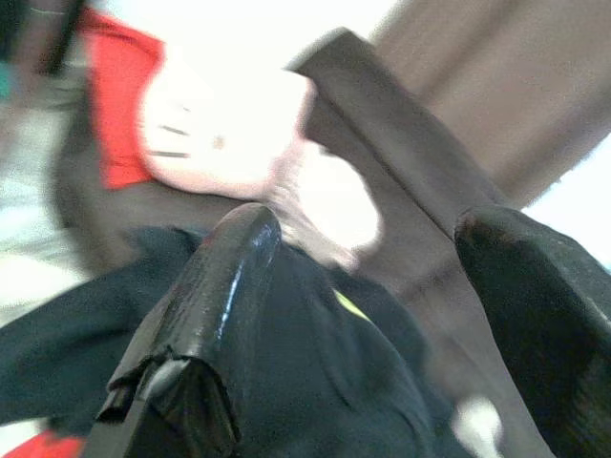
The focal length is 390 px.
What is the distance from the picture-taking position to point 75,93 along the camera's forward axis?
877mm

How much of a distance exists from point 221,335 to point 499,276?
2.38 inches

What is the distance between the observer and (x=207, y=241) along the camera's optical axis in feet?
0.251

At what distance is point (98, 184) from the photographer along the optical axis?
2.655ft

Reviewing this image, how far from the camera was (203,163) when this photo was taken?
2.571ft

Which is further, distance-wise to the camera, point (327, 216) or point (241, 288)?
point (327, 216)

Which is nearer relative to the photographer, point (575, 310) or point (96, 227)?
point (575, 310)

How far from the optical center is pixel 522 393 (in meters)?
0.076

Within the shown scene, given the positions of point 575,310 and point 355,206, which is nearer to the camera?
point 575,310

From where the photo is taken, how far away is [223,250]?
0.073m

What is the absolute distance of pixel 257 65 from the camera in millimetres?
874

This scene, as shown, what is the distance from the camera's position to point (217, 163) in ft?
2.641

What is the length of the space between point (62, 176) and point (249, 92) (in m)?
0.468

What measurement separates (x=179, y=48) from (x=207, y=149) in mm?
192

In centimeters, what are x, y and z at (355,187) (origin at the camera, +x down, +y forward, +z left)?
(-9.4, 91.5, -12.0)

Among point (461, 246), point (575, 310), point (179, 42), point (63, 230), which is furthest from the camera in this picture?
point (63, 230)

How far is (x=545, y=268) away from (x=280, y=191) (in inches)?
32.11

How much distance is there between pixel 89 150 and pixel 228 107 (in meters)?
0.311

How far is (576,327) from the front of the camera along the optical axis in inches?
2.46

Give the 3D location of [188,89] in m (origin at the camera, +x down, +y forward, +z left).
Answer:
(-0.264, 0.736, 0.221)

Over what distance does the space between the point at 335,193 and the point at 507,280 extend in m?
0.814

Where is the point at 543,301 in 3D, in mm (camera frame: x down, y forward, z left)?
(13, 70, -43)

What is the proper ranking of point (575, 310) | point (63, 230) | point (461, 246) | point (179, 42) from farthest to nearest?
point (63, 230) → point (179, 42) → point (461, 246) → point (575, 310)
